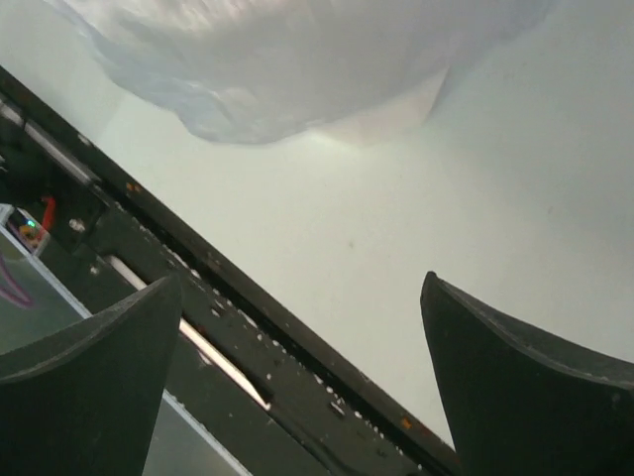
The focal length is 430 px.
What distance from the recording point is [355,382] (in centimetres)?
39.6

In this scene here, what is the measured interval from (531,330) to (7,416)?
4.01 inches

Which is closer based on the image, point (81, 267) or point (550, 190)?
point (550, 190)

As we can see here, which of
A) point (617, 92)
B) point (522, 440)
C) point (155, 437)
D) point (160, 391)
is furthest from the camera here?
point (155, 437)

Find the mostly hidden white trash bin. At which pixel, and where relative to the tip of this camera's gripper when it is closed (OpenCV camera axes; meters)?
(397, 107), offset (0.080, -0.137, 0.245)

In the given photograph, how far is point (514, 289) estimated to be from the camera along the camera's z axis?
36.2 centimetres

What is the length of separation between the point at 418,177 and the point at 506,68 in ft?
0.386

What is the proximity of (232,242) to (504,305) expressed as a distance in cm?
26.0

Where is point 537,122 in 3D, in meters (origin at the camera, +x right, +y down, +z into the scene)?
(0.186, -0.097, 0.363)

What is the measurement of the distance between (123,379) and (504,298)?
0.335 m

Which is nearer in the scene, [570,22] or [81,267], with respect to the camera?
[570,22]

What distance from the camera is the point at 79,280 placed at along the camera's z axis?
18.70 inches

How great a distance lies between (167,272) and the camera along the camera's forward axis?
0.450 m

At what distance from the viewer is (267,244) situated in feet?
1.390

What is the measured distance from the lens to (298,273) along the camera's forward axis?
16.29 inches

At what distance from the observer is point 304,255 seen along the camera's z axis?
1.355 feet

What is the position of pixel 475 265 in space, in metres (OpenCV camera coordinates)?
(0.136, 0.024, 0.372)

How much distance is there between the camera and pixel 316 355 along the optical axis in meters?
0.407
